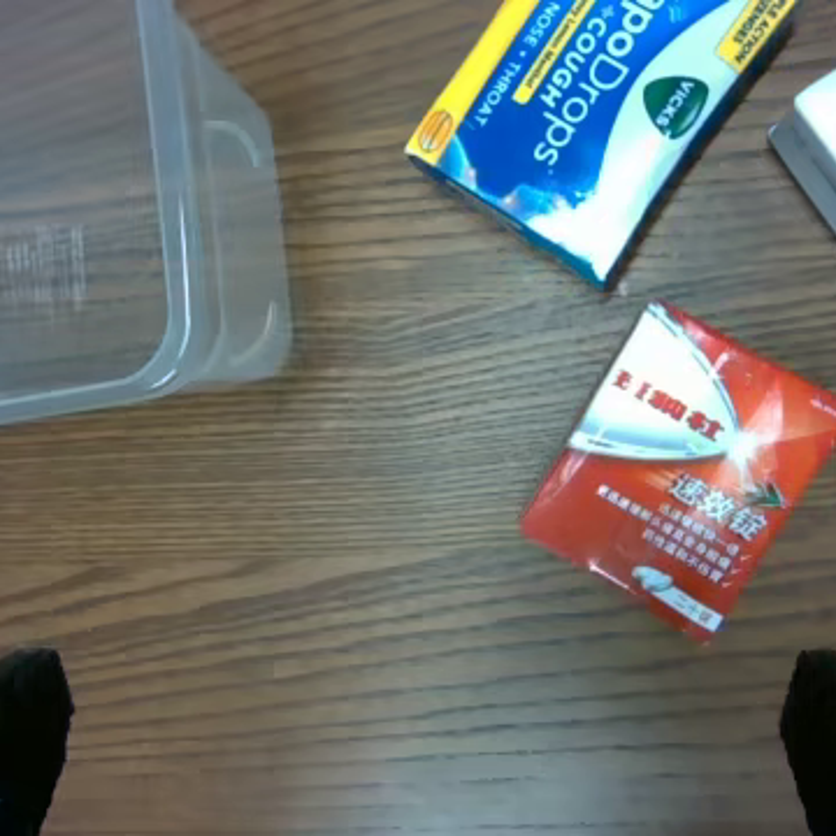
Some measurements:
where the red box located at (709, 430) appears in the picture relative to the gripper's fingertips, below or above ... Above
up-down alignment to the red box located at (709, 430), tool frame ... 0.03 m down
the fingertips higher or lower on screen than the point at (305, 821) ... Higher
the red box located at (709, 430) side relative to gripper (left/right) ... Right
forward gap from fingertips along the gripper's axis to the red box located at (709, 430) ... 0.14 m
